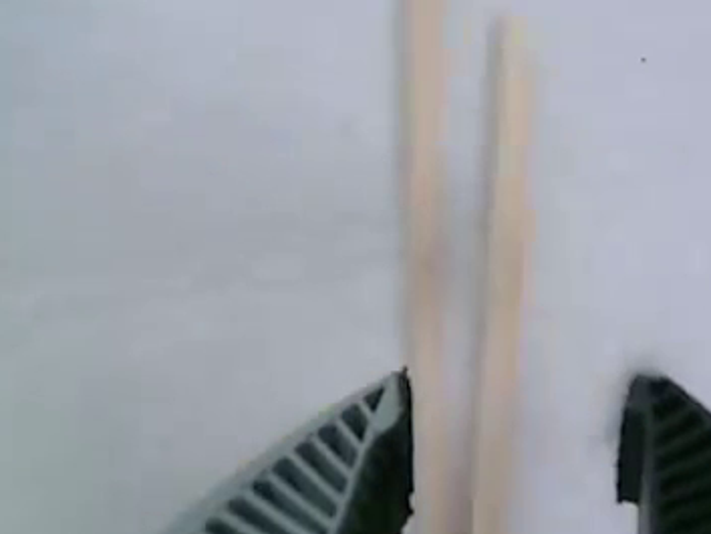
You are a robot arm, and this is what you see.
How far back from the lens is the spot at (x=202, y=194)?
=> 181 mm
Who is nearer to the camera, the spot at (x=39, y=456) or the spot at (x=395, y=339)?
=> the spot at (x=395, y=339)
Could you figure out which of the spot at (x=488, y=15) and the spot at (x=367, y=478) is farther away?
=> the spot at (x=488, y=15)
What is the distance between the camera and the spot at (x=289, y=91)?
=> 170 mm
